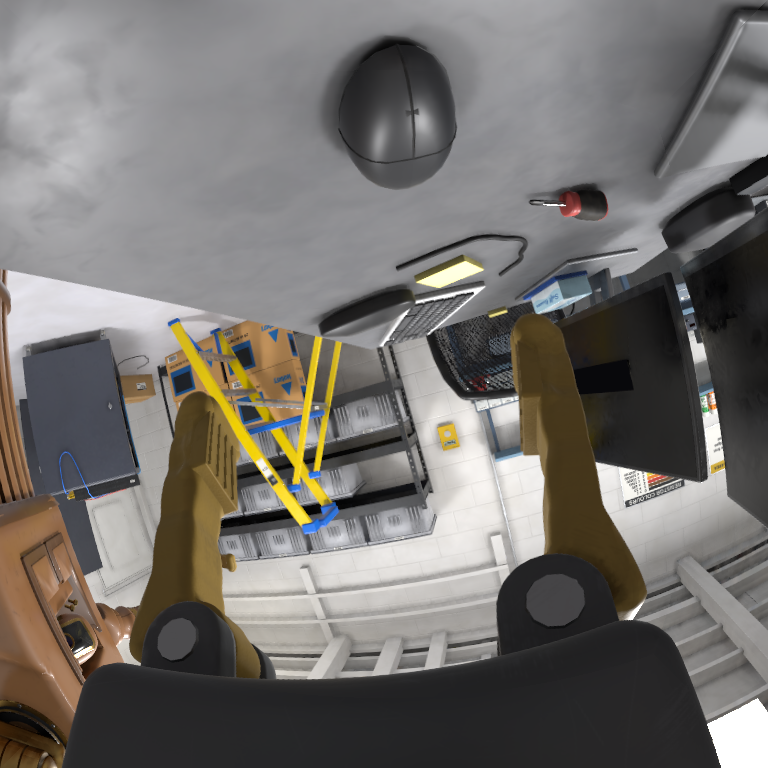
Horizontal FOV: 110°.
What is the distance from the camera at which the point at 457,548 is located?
3.177 metres

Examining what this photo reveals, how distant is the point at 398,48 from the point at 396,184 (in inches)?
3.30

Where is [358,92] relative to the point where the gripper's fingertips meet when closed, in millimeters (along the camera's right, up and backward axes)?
(-5, 136, -15)

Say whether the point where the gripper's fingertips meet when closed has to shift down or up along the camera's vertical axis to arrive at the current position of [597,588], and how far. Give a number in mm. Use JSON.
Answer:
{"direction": "down", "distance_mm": 30}

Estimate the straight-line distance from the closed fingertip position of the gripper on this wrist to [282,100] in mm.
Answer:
148

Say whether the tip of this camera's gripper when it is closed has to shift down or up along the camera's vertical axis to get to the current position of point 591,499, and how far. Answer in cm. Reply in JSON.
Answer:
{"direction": "down", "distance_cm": 2.0}

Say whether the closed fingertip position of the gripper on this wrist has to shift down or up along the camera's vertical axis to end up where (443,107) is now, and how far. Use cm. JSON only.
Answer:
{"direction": "up", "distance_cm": 13.3}

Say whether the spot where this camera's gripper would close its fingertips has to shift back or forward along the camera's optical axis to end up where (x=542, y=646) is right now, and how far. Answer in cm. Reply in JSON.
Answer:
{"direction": "back", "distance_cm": 9.8}

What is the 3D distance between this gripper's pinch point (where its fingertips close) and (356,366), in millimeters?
3227

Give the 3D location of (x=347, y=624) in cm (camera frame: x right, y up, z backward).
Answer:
(-35.9, -236.2, -343.0)

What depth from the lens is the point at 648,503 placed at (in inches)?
109.55

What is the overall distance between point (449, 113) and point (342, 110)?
0.053m

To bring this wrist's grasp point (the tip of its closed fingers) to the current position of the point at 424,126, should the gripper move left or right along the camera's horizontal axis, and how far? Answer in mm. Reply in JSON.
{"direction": "right", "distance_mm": 26}

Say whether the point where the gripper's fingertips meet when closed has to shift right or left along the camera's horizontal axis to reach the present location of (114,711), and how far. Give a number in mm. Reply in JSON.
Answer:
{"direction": "left", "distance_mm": 30}

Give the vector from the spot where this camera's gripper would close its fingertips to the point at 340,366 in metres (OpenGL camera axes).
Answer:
(-0.363, 0.150, -3.248)

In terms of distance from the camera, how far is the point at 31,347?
5.879ft

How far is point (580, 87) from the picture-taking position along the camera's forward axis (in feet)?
0.597

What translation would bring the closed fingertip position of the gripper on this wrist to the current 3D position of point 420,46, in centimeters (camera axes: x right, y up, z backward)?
(2.4, 16.0, -0.5)

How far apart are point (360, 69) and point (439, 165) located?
0.241 feet

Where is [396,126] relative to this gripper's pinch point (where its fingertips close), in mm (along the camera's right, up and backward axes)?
(13, 121, -24)
